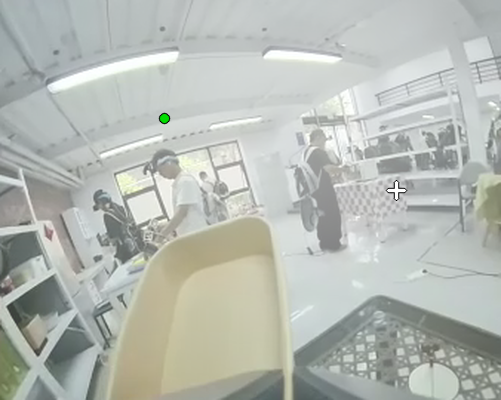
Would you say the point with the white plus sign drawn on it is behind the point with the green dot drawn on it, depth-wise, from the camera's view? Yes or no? no
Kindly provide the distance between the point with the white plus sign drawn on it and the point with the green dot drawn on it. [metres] 3.91 metres
